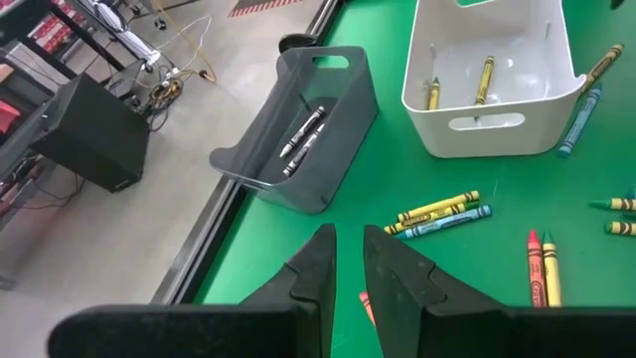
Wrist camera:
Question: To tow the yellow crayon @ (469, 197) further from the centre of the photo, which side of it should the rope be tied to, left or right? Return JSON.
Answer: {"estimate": "right"}

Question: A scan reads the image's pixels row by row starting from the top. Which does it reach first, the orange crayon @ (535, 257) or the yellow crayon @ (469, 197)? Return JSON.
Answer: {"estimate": "the yellow crayon"}

